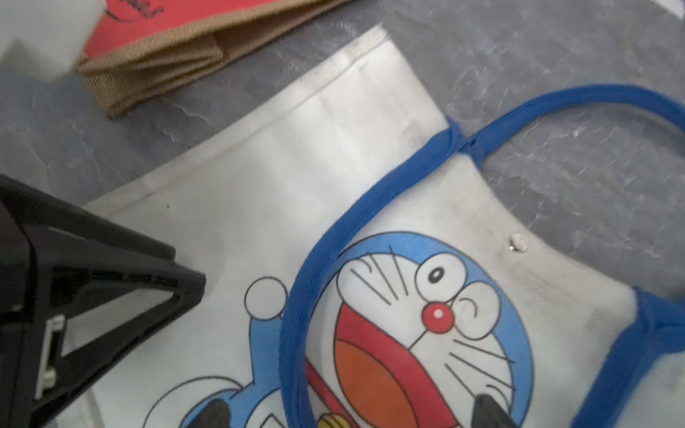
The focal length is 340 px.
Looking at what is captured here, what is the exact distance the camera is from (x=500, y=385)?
0.554ft

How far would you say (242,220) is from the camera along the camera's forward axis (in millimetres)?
209

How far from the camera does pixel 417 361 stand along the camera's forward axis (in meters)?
0.17

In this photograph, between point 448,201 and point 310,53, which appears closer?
point 448,201

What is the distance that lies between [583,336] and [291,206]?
0.17 meters

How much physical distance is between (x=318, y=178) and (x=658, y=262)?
8.76 inches

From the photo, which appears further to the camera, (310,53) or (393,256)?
(310,53)

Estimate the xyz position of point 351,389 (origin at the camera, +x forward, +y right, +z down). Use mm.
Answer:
(169, 5, 82)

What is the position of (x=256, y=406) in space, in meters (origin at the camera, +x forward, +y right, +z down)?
(0.167, -0.042, 0.088)

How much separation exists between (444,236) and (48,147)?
0.878 ft

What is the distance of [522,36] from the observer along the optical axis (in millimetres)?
312

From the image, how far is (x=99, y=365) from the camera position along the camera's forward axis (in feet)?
0.44

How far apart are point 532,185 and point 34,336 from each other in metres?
0.27

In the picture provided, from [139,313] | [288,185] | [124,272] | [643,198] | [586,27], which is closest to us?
[124,272]

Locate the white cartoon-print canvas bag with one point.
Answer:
[271,203]

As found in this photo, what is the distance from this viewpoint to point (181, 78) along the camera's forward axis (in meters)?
0.26

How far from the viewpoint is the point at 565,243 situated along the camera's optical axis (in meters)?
0.22

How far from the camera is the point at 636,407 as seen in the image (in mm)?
150
